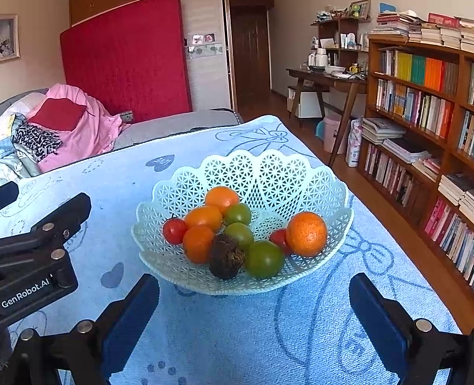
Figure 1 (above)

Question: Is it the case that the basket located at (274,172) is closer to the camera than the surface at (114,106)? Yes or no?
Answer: yes

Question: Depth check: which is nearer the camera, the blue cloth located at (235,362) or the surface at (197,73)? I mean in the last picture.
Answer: blue cloth located at (235,362)

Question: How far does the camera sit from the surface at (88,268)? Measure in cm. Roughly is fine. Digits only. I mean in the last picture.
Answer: 25

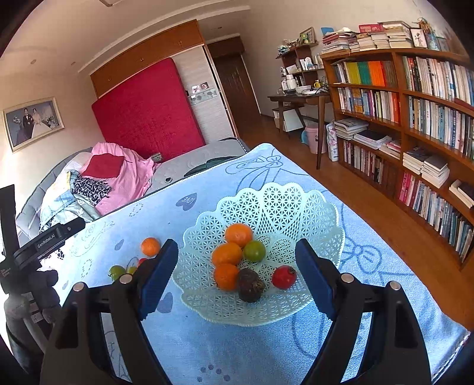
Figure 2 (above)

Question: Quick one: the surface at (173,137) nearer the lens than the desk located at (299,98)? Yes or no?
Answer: no

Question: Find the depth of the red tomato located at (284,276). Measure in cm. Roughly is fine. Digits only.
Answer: 18

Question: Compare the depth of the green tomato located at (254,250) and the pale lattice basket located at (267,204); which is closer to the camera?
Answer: green tomato

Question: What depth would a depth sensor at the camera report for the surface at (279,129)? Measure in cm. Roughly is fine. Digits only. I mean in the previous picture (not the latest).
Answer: 55

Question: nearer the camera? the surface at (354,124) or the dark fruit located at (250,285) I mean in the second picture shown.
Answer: dark fruit located at (250,285)

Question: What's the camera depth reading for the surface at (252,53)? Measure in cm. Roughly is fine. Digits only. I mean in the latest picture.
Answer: 343

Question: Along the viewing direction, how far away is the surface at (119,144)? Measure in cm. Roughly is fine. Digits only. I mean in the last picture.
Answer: 280

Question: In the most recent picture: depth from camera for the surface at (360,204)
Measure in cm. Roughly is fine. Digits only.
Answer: 115

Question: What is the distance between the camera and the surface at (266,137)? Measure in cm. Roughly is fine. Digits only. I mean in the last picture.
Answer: 316

